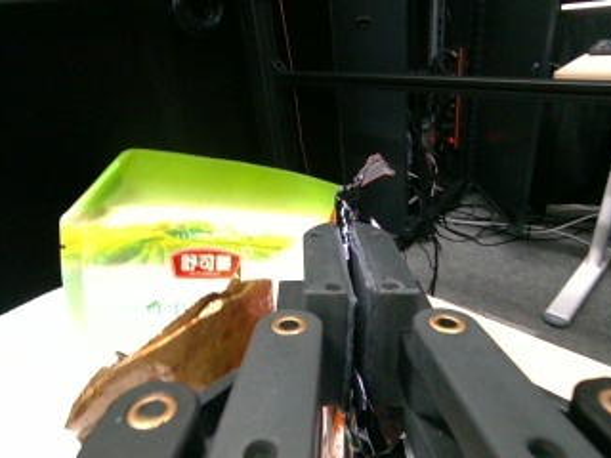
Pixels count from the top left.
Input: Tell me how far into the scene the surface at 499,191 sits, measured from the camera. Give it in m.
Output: approximately 1.75 meters
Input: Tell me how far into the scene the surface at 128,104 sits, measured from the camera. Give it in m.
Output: approximately 1.21 meters
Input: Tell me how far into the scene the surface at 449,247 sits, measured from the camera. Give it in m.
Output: approximately 1.69 meters
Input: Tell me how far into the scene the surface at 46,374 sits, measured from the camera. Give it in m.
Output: approximately 0.38 meters
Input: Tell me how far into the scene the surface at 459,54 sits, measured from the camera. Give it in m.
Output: approximately 1.72 meters
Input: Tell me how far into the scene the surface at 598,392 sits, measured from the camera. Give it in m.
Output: approximately 0.05 meters
